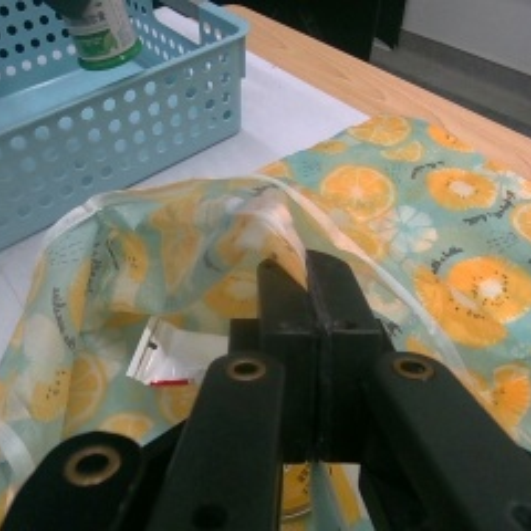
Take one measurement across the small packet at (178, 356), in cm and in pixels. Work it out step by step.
Real span ≈ 2.5 cm
Opposite edges: (171, 384), (185, 330)
Span in the image = √((185 - 171)² + (384 - 330)²) = 56 px
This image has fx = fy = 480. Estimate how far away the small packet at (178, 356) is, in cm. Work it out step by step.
Depth = focal length × real span / span in the image = 480 × 2.5 / 56 = 21.4 cm
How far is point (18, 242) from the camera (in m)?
0.32
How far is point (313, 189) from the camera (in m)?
0.33
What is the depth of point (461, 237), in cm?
29.7
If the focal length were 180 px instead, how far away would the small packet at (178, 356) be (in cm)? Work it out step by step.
Depth = focal length × real span / span in the image = 180 × 2.5 / 56 = 8.0 cm
